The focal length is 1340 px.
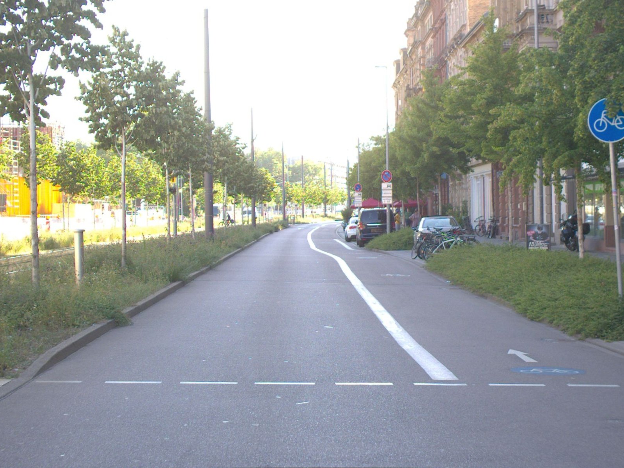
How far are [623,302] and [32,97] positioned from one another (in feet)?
28.8

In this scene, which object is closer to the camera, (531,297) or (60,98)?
(60,98)

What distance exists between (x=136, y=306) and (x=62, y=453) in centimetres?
1200

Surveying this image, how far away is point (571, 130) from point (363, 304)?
6974mm

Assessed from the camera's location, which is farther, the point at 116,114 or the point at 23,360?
the point at 116,114

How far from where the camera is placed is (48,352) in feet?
46.4

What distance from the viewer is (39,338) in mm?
15746

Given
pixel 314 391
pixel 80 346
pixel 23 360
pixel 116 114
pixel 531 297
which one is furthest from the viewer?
pixel 116 114

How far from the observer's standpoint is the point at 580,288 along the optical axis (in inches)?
835

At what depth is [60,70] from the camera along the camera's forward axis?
1882cm

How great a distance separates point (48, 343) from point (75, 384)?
9.20ft

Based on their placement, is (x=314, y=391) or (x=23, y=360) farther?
(x=23, y=360)

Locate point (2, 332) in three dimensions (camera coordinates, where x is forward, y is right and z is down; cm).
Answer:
(1459, -337, 107)

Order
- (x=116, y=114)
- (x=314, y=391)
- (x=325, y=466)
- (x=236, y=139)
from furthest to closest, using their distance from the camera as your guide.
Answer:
(x=236, y=139), (x=116, y=114), (x=314, y=391), (x=325, y=466)

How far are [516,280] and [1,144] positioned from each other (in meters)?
37.1

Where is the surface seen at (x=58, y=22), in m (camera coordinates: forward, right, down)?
(18.98, -3.60, -2.98)

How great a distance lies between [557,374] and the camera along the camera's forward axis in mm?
13518

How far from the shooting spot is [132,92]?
28095 mm

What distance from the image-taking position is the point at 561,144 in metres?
29.4

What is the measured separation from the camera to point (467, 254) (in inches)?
1475

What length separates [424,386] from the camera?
12401 millimetres

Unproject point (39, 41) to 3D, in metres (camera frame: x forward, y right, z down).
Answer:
(19.43, -3.95, -2.78)

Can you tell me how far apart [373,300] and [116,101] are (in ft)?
24.3
